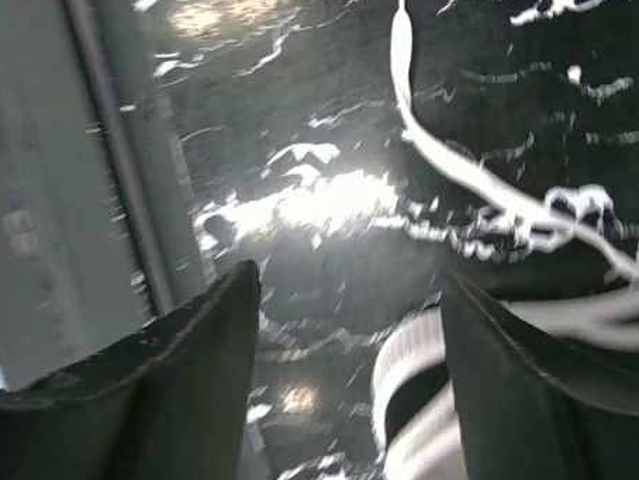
Which of the spot at pixel (234, 180) and the spot at pixel (598, 93) is at the greater distance from the camera? The spot at pixel (234, 180).
The spot at pixel (514, 230): less than 600 mm from camera? Yes.
How far is the spot at pixel (514, 230) away from the spot at pixel (598, 93) (millimeters)? Around 70 mm.
What distance separates the spot at pixel (187, 16) from the camera (millimeters)? Around 271 mm.
